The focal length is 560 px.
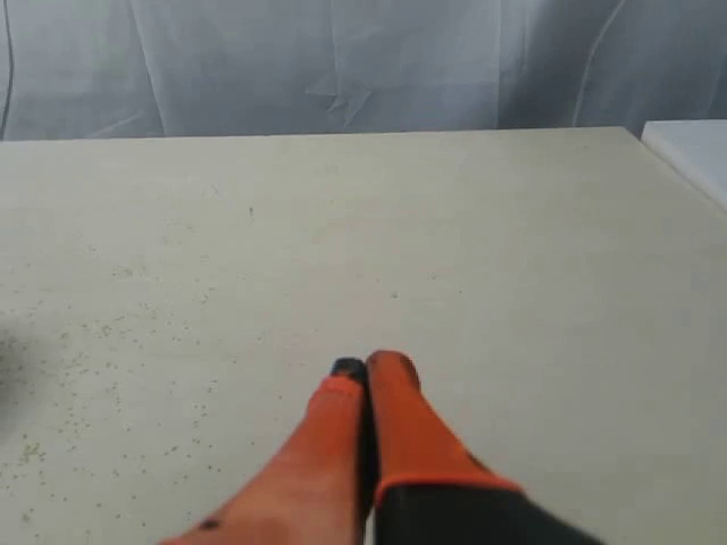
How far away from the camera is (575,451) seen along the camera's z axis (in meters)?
0.320

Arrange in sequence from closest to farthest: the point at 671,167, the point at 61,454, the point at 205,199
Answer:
1. the point at 61,454
2. the point at 205,199
3. the point at 671,167

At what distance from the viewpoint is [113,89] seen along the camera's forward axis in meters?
0.760

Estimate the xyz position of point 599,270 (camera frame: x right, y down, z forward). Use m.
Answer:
(0.194, 0.018, 0.460)

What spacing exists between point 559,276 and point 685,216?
0.171 meters

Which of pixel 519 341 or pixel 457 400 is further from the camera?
pixel 519 341

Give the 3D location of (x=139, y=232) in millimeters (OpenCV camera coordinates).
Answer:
(-200, -15, 506)

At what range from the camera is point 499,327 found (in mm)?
403

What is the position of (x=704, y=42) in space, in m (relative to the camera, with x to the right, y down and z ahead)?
(0.450, -0.271, 0.741)

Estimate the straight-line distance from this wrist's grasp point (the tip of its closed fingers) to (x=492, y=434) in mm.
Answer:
234

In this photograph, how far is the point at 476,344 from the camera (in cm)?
38.9

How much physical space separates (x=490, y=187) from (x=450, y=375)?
0.872ft

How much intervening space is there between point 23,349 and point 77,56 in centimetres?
49.3

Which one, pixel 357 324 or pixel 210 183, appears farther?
pixel 210 183

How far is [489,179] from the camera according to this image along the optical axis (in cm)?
59.0

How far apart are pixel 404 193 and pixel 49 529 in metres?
0.400

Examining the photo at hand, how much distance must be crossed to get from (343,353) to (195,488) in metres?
0.124

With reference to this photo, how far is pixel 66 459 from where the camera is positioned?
31.6 centimetres

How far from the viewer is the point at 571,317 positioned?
41.3cm

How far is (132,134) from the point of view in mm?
798

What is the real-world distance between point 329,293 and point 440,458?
14.14 inches

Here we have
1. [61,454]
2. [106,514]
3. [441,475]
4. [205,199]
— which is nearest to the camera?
[441,475]

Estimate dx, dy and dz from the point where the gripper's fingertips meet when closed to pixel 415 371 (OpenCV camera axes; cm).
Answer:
(3.2, 4.3, 22.9)

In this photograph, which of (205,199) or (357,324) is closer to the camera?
(357,324)

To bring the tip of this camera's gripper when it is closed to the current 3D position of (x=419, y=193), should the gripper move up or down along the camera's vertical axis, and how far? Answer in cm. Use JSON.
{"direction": "up", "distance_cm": 9.0}

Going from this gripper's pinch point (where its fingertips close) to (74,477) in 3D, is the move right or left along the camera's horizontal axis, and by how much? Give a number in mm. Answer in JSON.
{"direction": "left", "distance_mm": 157}

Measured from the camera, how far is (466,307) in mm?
421
